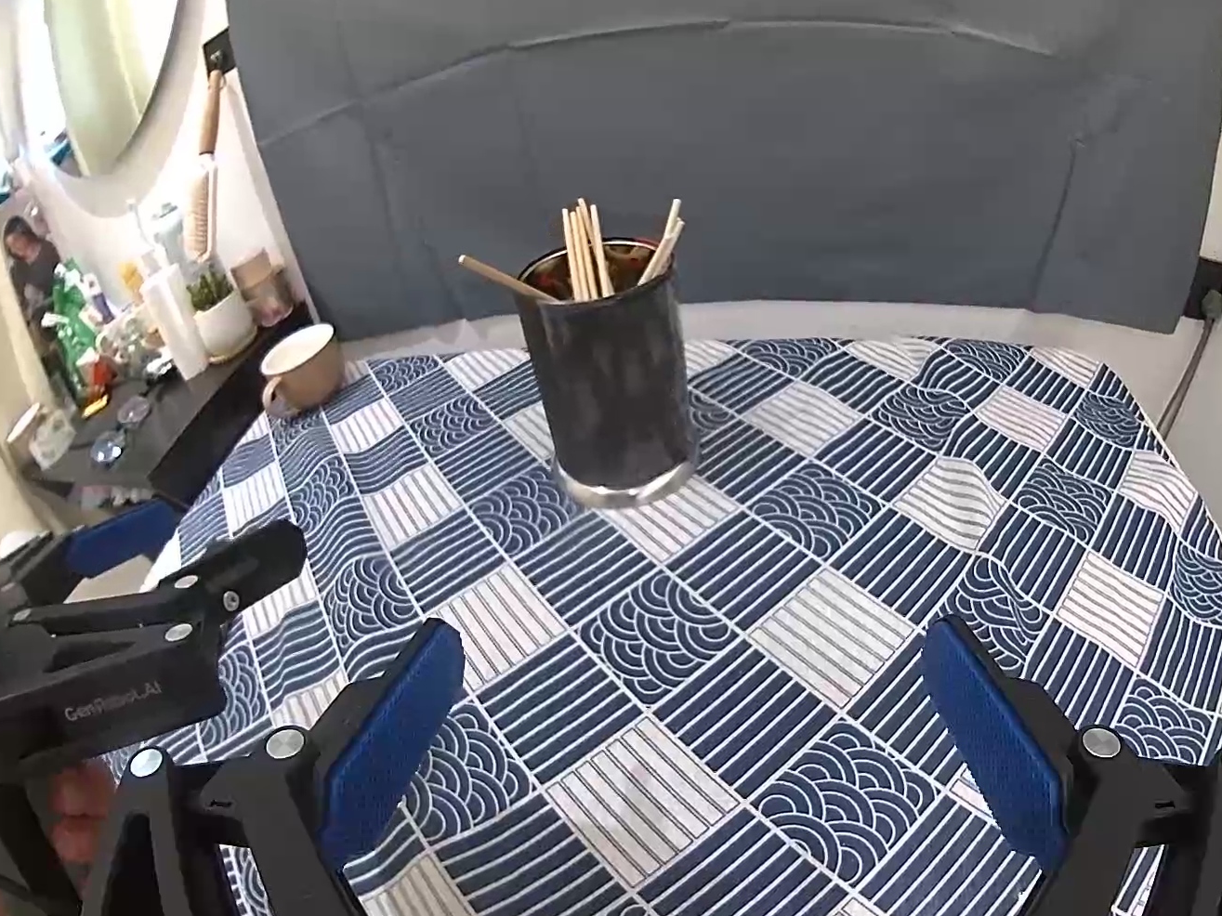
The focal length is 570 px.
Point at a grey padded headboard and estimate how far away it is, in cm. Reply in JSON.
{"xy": [900, 73], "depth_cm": 41.7}
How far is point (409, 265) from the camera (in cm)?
60.3
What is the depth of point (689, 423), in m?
0.42
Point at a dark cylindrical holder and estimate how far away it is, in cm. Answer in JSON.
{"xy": [606, 362], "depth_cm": 34.0}
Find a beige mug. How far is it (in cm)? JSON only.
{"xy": [302, 366], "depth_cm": 50.8}
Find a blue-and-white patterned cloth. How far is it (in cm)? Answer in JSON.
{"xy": [694, 803], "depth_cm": 25.4}
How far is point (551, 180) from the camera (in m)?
0.53
